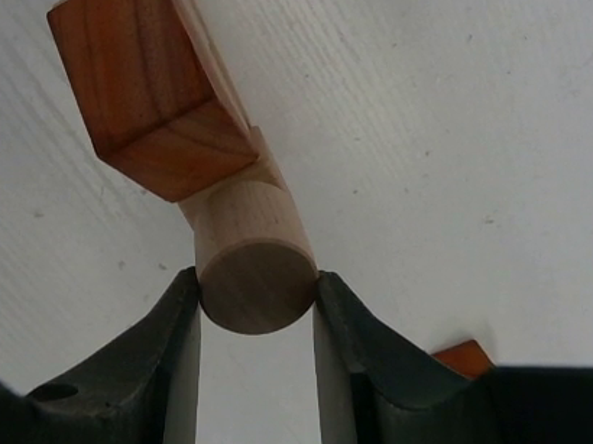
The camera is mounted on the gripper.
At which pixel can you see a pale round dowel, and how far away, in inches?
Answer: (253, 239), 5in
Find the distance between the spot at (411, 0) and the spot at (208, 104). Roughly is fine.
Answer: Best guess: 4in.
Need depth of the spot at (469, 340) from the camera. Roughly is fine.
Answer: It's about 10in away.
